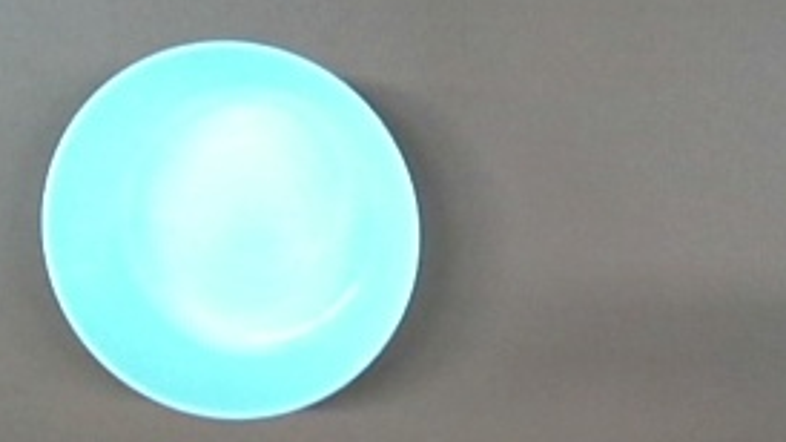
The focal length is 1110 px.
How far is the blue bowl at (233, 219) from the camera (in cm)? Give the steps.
Physical span ~ 12.0 cm
Opposite edges: (230, 44), (230, 417)
Span in the image = 417 - 44 = 373 px
Depth = focal length * physical span / span in the image = 1110 * 12.0 / 373 = 35.7 cm
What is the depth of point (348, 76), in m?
0.380
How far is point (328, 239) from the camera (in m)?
0.383
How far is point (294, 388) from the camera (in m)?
0.374
